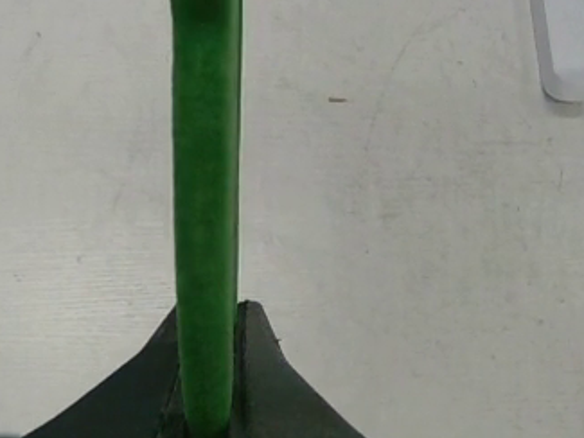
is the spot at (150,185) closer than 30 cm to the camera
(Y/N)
N.
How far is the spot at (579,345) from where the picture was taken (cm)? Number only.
45.9
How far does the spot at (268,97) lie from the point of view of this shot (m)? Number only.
0.470
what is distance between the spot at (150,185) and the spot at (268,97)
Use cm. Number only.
9.8
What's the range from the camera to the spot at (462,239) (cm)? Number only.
46.4
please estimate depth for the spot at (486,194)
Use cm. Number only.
47.3
